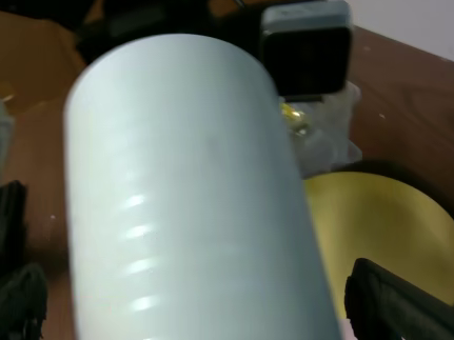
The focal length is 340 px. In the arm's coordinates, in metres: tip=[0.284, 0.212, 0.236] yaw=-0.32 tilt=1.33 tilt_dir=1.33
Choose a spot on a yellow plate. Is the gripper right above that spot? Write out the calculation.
Yellow plate: pixel (379, 221)
Where the gripper would land: (189, 291)
Gap right in the image ≈ 0.135 m
Gap up in the image ≈ 0.190 m
Image right, in the arm's axes = (cos(yaw), sin(yaw)) = (cos(-0.32), sin(-0.32)) = (0.949, -0.315)
Image up, in the arm's axes = (-sin(yaw), cos(yaw)) = (0.315, 0.949)
Move = gap right × image right + gap up × image up = 0.135 × (0.949, -0.315) + 0.190 × (0.315, 0.949) = (0.188, 0.138) m
Target = tip + move = (0.284, 0.212) + (0.188, 0.138) = (0.472, 0.350) m
Length of the move = √(0.188² + 0.138²) = 0.233 m
Lined up (within 0.02 m)? 0.233 ≥ 0.02, so no
